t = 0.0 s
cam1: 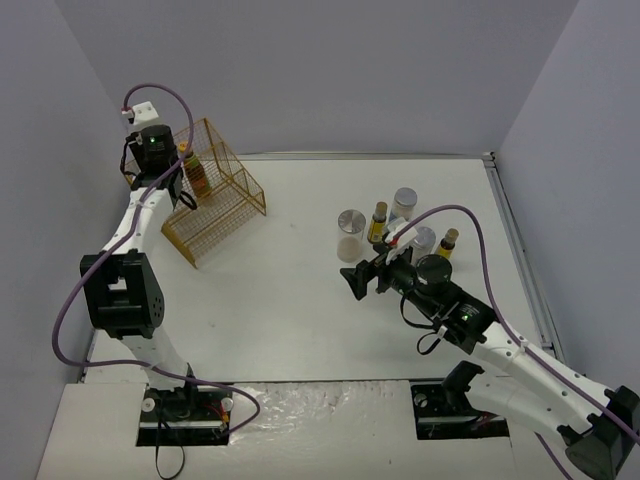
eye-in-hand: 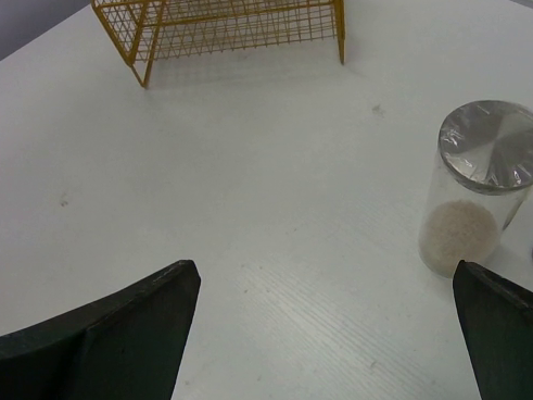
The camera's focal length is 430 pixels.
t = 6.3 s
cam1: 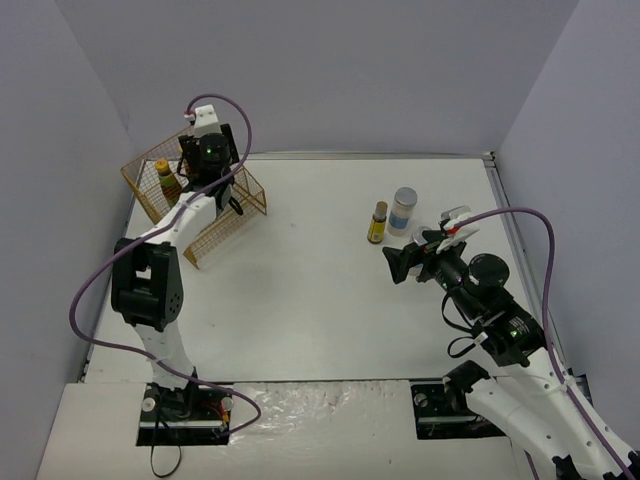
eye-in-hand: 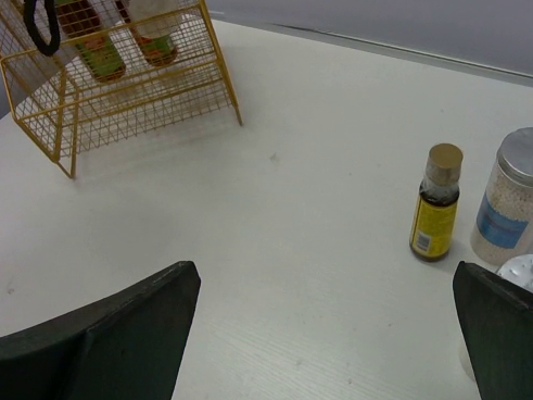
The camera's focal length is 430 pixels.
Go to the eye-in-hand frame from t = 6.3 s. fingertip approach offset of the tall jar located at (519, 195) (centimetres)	16.2
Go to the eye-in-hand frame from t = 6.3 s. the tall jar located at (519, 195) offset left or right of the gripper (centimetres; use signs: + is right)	+16.3
